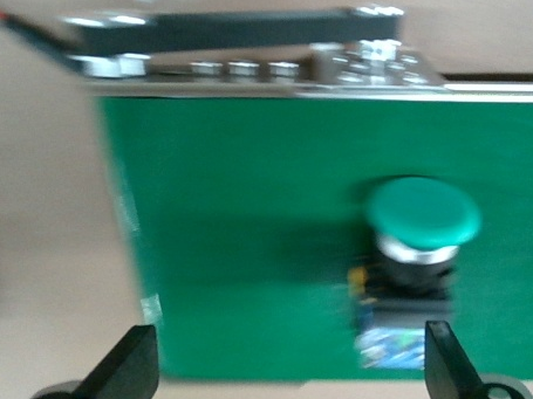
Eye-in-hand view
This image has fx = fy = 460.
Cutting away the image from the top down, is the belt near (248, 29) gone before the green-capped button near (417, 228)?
yes
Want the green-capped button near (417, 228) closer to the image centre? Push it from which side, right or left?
right
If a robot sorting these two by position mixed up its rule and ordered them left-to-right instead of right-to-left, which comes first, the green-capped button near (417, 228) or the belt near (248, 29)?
the belt
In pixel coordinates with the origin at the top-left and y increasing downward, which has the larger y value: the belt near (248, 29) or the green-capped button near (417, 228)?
the green-capped button
